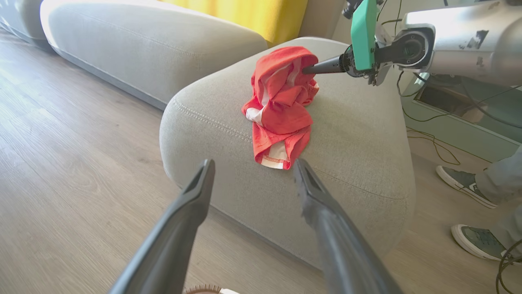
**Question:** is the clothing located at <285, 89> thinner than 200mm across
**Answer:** Yes.

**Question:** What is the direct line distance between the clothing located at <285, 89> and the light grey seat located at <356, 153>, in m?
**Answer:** 0.169m or so.

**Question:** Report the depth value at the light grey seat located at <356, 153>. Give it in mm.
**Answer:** Depth: 352mm.

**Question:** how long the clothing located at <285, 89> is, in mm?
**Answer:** That's around 213mm.

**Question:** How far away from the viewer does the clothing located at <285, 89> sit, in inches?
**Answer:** Maybe 13.7in.

